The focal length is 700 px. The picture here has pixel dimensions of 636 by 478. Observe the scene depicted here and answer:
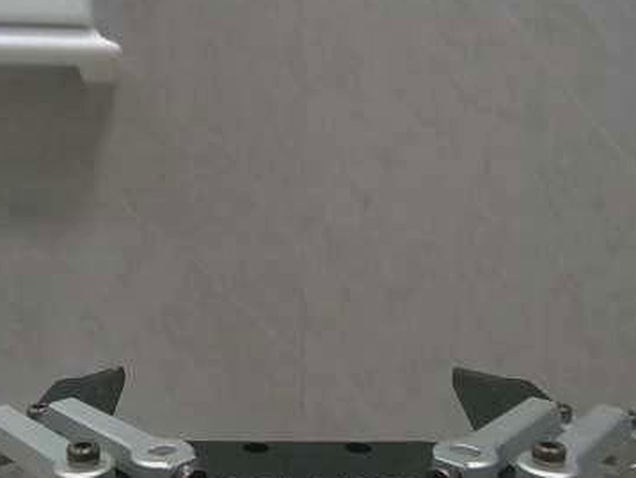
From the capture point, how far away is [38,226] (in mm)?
538

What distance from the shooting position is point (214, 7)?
548mm

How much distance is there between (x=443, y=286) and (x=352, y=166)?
0.142 meters

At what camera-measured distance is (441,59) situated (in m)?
0.608

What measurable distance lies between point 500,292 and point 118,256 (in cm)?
34.9

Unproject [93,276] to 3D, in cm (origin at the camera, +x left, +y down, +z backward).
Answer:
(18.5, 3.1, -55.7)

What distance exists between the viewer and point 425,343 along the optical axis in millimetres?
648

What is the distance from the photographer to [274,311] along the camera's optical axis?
0.604 metres

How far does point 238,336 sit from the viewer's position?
0.599 meters

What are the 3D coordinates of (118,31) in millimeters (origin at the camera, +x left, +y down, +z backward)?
(158, -165, -531)

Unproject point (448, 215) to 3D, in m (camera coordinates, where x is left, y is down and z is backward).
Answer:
(-0.116, -0.021, -0.634)

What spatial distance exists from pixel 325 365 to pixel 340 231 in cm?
12.1

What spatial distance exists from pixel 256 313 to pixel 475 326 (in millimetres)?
208

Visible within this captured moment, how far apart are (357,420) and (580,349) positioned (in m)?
0.230

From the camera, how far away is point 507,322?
0.667 metres

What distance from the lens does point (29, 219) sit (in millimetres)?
535

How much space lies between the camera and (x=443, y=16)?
602 mm

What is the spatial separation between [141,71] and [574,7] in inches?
15.35
